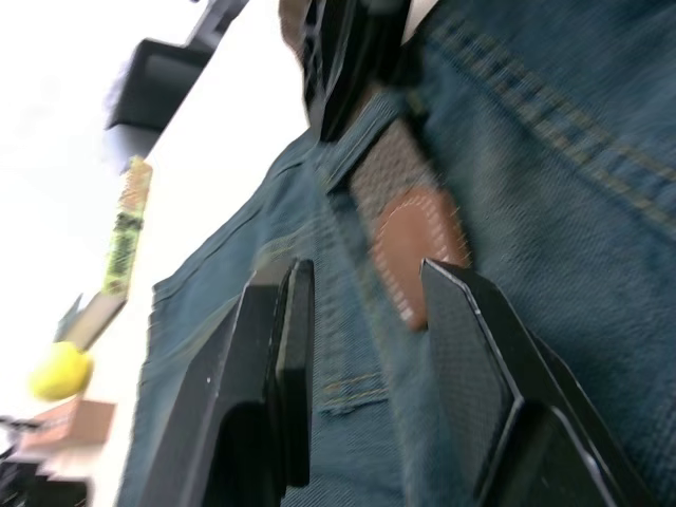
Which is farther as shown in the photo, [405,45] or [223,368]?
[405,45]

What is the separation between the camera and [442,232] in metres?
0.127

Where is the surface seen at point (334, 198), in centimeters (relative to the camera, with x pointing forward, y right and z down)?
(18.3, -0.1, -2.5)

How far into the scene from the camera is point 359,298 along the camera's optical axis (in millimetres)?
161

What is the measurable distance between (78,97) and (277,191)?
814 mm

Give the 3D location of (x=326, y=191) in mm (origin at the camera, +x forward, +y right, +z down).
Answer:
(182, -4, -27)

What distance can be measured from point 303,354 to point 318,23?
0.157 m

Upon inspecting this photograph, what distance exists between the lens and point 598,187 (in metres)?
0.103

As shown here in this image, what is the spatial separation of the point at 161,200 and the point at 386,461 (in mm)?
487

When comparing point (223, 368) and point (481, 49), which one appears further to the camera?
point (481, 49)

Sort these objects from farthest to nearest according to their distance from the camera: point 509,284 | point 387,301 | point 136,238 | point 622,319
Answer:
point 136,238
point 387,301
point 509,284
point 622,319

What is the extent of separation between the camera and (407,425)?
12.2 centimetres

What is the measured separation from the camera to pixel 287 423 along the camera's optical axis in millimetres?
63

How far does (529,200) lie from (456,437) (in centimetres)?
7.1

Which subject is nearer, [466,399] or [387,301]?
[466,399]

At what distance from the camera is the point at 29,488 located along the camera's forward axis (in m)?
0.318

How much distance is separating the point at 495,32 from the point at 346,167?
0.240 feet

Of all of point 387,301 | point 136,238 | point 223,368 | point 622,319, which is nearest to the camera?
point 223,368

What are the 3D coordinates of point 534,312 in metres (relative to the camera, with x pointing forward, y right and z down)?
(0.104, 0.050, 0.015)

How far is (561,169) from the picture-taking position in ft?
0.369

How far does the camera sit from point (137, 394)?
324 millimetres

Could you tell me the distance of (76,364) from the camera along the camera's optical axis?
0.471 meters

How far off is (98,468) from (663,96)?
43.7 cm
